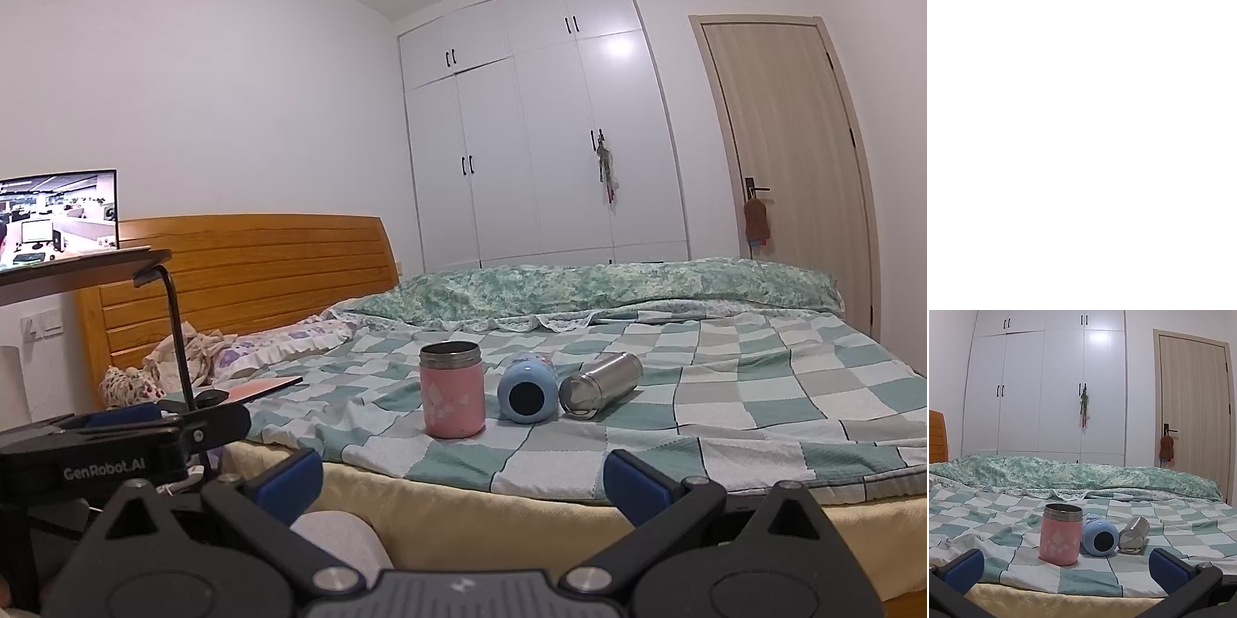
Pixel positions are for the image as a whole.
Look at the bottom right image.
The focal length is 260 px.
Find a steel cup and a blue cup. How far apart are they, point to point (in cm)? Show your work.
Steel cup: pixel (1133, 535), depth ≈ 56.2 cm
Blue cup: pixel (1100, 538), depth ≈ 53.9 cm
Difference in the image plane ≈ 7.9 cm
Depth difference = 56.2 - 53.9 = 2.3 cm
Total distance = sqrt(difference in the image plane^2 + depth difference^2) = sqrt(7.9^2 + 2.3^2) = 8.2 cm
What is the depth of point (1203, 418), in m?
2.29
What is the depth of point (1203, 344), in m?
2.20
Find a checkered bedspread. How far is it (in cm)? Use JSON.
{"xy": [1207, 533], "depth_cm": 69.5}
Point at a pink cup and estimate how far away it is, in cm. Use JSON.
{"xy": [1061, 538], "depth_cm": 47.5}
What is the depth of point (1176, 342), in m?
2.23
